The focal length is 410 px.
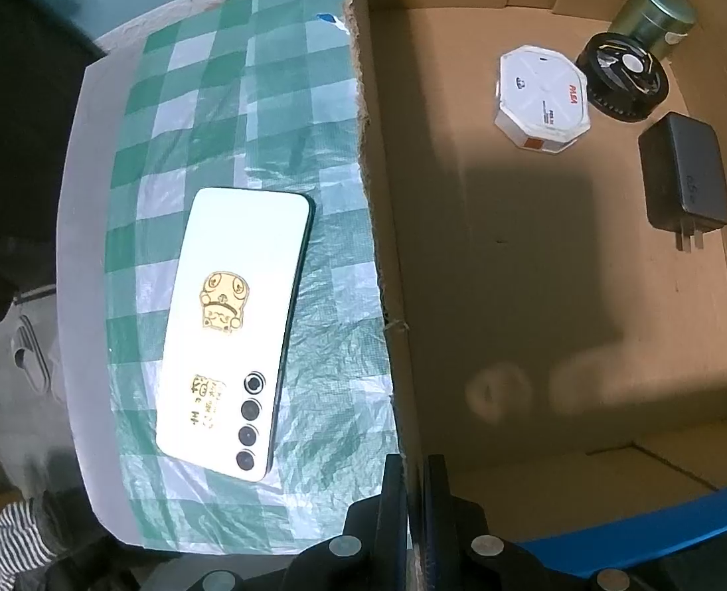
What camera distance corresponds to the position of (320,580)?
0.204 ft

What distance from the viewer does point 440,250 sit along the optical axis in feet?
0.69

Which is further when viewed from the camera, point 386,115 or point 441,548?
point 386,115

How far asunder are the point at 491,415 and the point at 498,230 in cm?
9.9

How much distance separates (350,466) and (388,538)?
137 mm

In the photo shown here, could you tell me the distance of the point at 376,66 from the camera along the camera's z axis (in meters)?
0.23

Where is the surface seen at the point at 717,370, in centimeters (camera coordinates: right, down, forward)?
(22.4, 3.8, 18.4)

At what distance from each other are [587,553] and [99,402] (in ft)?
0.94

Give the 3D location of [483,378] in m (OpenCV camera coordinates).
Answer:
(0.062, 0.043, 0.202)

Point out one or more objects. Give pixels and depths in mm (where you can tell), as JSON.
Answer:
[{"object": "green tin", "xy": [658, 16]}, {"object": "white phone", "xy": [234, 331], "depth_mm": 218}, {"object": "black charger", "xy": [685, 182], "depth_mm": 163}, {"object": "box wall", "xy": [375, 167]}, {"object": "white octagonal case", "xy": [542, 99], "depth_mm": 192}]

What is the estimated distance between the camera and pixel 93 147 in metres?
0.25

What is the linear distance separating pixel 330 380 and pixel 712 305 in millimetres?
244

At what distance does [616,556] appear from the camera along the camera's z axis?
8.7 centimetres

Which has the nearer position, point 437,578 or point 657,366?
point 437,578

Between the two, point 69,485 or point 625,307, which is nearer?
point 625,307

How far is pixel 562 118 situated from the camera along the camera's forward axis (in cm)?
19.0

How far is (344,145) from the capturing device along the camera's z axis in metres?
0.23

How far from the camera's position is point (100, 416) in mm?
228
